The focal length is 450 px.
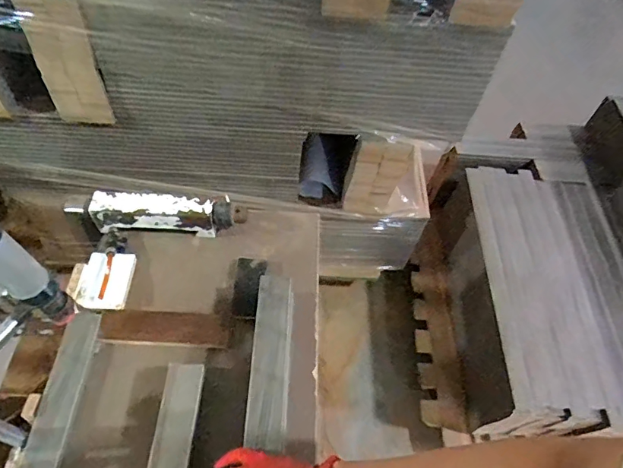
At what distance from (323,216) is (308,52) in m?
0.564

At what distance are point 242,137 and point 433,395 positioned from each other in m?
0.970

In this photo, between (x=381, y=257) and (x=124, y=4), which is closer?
(x=124, y=4)

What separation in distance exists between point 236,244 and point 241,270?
96mm

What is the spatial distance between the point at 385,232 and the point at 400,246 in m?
0.082

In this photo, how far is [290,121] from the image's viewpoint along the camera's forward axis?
117.9cm

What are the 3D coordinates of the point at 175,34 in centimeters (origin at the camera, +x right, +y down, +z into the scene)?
(-30.7, -44.9, 102.3)

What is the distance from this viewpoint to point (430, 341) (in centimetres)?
148.9

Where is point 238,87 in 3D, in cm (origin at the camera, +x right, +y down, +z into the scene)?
(-18.2, -36.8, 114.3)

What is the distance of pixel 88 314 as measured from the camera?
27.35 inches

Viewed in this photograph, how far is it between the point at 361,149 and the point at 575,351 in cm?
79.3

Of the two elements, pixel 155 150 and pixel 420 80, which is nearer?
pixel 420 80

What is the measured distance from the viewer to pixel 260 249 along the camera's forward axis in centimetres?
82.8

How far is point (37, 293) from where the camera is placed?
554 millimetres

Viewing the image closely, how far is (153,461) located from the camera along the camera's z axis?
0.550m

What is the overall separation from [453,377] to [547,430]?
318 millimetres

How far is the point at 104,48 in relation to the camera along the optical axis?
99.8 centimetres

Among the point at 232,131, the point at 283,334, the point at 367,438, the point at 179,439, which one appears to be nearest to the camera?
the point at 179,439

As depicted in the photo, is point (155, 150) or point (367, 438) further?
point (367, 438)

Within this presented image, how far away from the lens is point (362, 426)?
146.4cm

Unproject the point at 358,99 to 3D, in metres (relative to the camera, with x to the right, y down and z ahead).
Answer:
(0.116, -0.334, 1.127)

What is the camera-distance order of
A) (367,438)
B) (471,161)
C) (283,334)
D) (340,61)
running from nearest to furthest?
(283,334)
(340,61)
(367,438)
(471,161)

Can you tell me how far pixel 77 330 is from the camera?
683 millimetres
